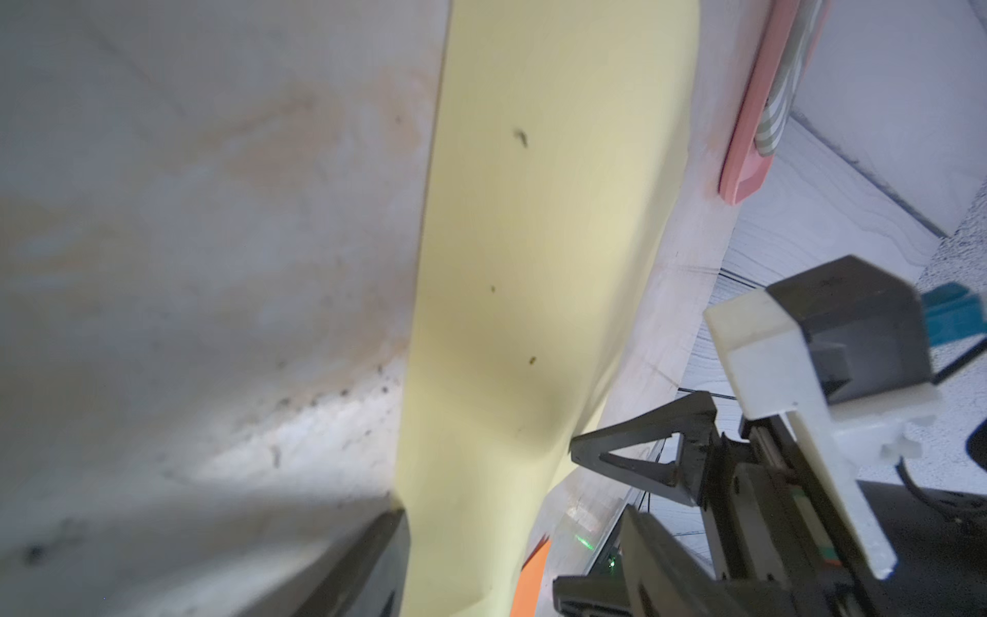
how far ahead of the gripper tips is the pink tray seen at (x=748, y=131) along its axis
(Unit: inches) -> About 9.1 in.
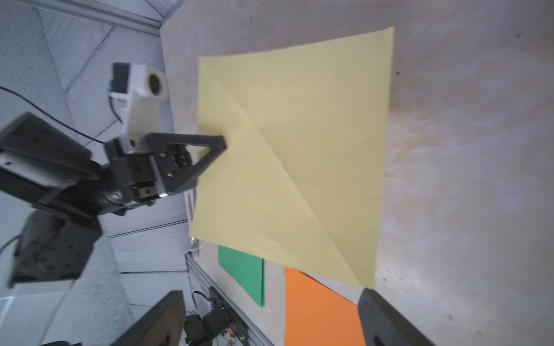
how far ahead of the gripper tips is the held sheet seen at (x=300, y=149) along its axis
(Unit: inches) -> About 4.1 in.
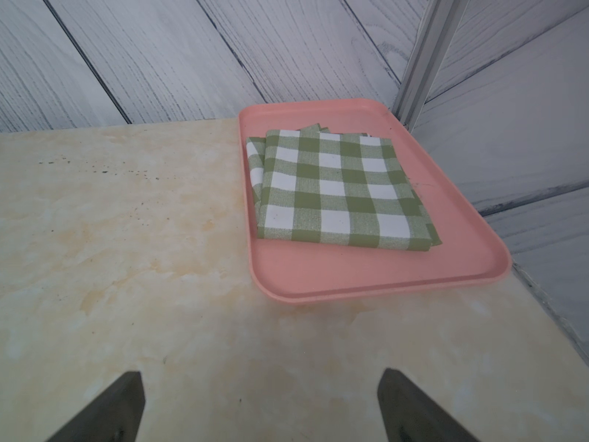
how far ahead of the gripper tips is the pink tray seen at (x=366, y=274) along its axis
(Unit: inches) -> About 4.1 in.
